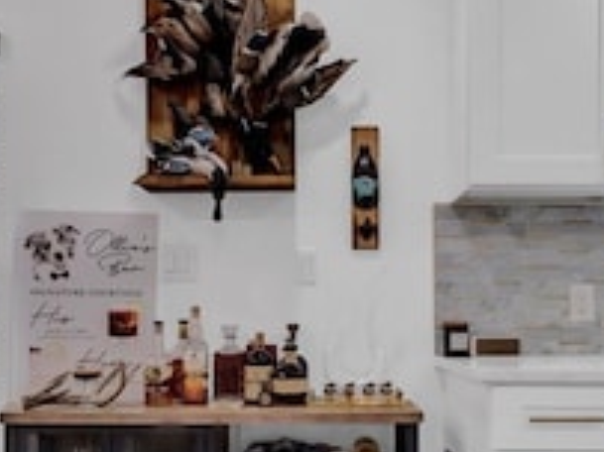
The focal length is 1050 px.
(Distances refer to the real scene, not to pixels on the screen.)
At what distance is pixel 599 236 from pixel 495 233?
0.31 metres

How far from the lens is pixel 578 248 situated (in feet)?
10.4

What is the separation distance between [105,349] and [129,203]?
47 cm

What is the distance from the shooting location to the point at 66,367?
10.1ft

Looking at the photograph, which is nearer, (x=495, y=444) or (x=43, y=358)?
(x=495, y=444)

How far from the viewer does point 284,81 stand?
316 centimetres

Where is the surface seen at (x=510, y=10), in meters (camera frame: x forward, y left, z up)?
(2.89, -0.56, 0.57)

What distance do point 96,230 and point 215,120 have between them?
1.59 ft

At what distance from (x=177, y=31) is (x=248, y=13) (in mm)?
220

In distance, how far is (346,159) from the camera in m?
3.25

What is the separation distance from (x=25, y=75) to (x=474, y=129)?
141cm

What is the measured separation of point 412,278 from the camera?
3.22 meters

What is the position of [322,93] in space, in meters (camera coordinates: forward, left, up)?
(3.20, -0.06, 0.39)

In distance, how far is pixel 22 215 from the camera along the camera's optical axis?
3.19m

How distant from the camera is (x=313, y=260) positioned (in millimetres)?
3234

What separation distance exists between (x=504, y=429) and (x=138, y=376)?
43.4 inches

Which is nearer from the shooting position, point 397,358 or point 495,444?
point 495,444

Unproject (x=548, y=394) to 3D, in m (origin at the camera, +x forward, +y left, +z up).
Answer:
(2.52, -0.60, -0.41)

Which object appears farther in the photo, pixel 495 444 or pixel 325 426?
pixel 325 426

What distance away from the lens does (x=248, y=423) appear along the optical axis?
9.45 feet

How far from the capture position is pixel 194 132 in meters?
3.15
